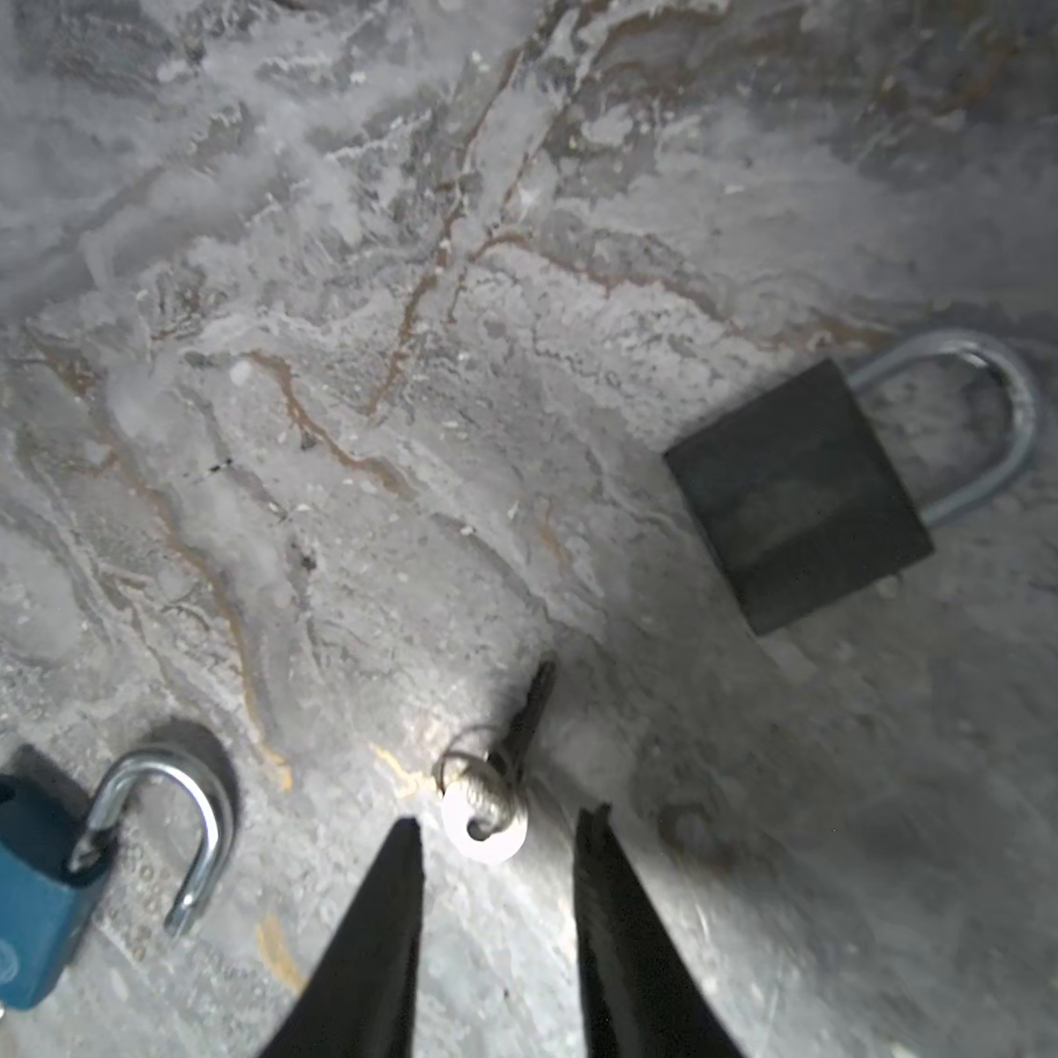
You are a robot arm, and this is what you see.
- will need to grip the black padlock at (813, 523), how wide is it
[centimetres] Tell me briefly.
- Around 3.1 cm, I'd say.
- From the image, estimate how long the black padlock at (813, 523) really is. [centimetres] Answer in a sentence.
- That's around 5.5 cm.
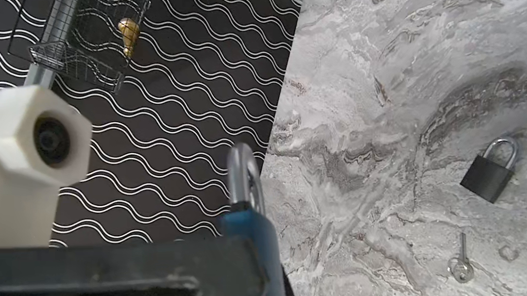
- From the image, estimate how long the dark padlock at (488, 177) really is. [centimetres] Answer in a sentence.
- That's around 5.4 cm.
